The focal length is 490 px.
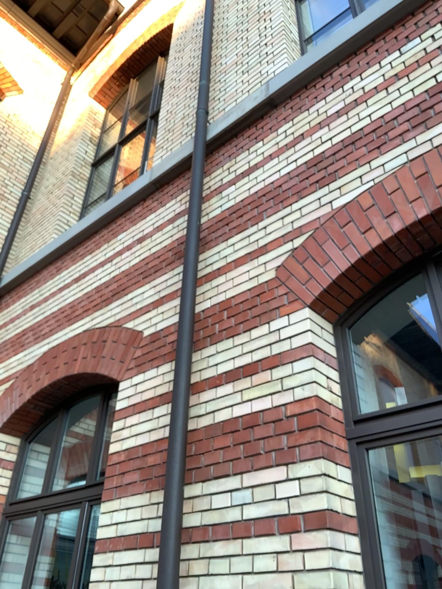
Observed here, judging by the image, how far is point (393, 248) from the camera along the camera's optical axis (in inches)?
97.9

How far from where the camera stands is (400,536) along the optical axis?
211 cm

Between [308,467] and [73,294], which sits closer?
[308,467]

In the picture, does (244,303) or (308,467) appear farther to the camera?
(244,303)

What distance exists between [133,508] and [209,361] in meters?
0.91

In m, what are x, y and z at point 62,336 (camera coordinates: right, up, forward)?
(-1.40, -0.42, 4.38)

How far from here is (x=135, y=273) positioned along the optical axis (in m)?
3.94

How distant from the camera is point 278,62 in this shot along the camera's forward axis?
4.07 meters

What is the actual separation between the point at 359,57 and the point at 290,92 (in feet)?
1.82

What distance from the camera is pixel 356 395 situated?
265cm

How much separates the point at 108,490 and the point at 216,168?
2.37m

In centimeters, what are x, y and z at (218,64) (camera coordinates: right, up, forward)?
(-1, 204, 448)

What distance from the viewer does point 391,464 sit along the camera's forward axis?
240 centimetres

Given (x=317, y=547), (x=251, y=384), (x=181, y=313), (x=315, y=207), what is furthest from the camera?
(x=181, y=313)

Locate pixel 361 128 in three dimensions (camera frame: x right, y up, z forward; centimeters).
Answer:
(83, 94, 291)

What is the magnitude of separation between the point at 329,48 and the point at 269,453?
267cm

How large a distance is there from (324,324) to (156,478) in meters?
1.26

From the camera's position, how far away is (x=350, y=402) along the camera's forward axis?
2.41 metres

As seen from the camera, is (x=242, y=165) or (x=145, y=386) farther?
(x=242, y=165)

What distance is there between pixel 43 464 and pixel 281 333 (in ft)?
10.2

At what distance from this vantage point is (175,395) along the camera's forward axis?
295cm

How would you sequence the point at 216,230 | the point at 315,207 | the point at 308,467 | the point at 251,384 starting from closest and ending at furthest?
the point at 308,467
the point at 251,384
the point at 315,207
the point at 216,230

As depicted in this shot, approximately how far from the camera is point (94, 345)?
390cm
